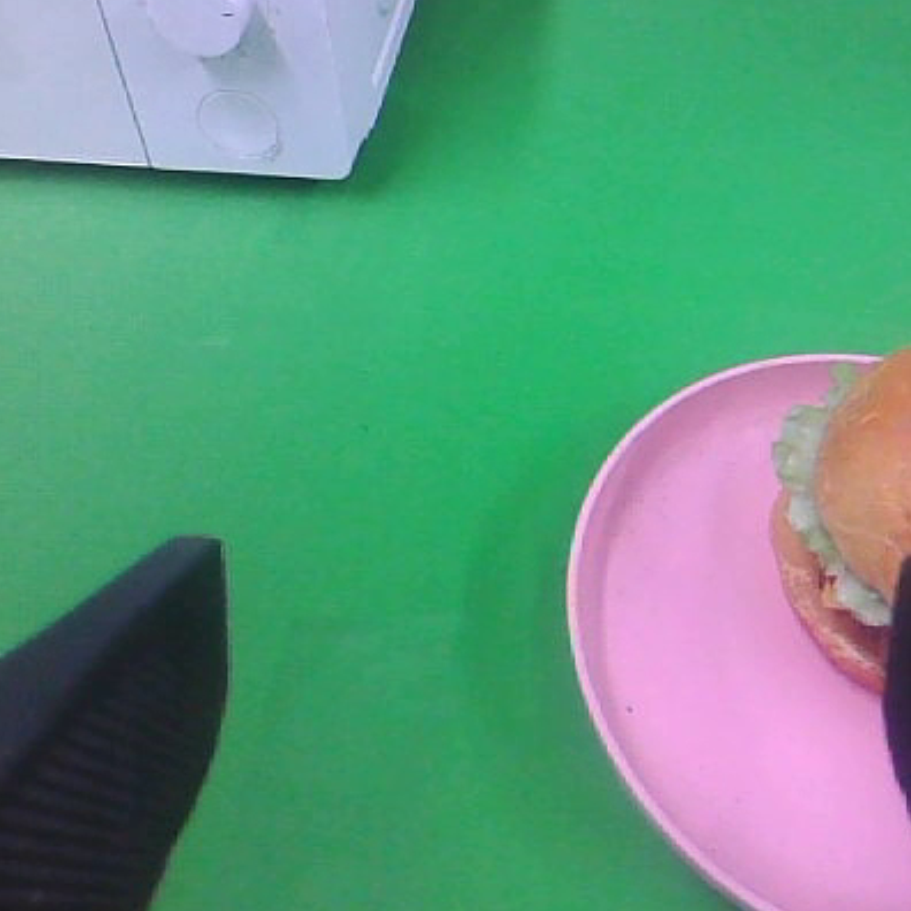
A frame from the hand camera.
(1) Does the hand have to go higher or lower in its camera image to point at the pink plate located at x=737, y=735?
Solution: Down from the camera's view.
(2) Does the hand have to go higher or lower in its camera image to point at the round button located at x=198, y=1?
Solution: Up from the camera's view.
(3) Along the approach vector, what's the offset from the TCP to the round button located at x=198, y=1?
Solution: About 0.363 m, forward only.
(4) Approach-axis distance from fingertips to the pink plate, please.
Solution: 0.198 m ahead.
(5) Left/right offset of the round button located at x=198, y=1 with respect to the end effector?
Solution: Roughly 0.138 m left for the round button located at x=198, y=1.
